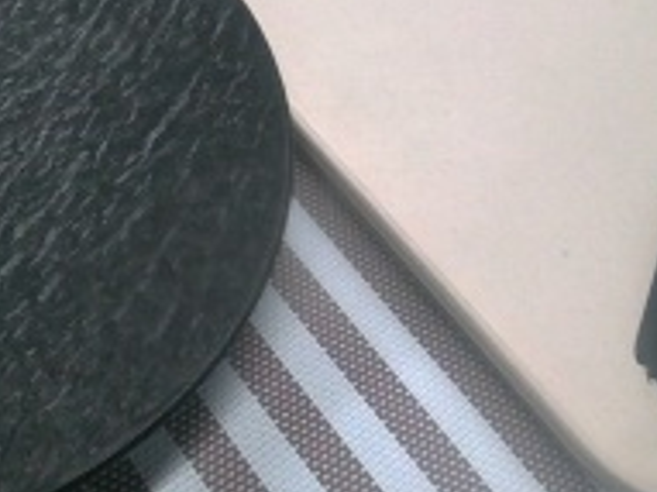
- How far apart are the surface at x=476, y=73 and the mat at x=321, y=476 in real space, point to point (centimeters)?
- 13.9 cm.
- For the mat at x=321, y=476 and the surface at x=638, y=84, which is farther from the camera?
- The surface at x=638, y=84.
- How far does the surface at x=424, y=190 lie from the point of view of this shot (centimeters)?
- 22.2 cm.
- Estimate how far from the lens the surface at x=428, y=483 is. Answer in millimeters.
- 183 mm.
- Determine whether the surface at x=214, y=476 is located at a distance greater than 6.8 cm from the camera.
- Yes.
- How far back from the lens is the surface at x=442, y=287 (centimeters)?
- 20.2 cm.
